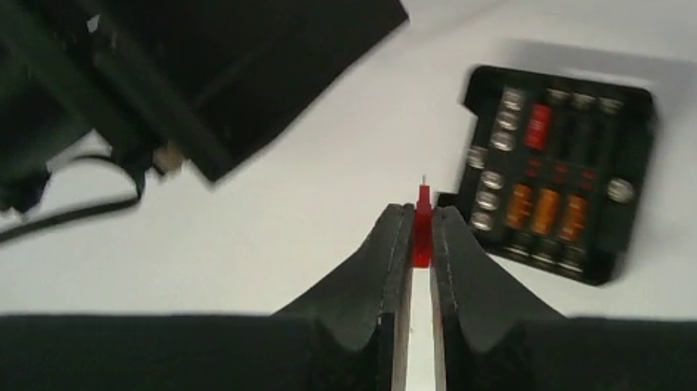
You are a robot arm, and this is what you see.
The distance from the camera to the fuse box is 26.0 centimetres.
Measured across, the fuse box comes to 8.1 centimetres.
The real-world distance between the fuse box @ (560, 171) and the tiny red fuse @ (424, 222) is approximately 14.4 centimetres.
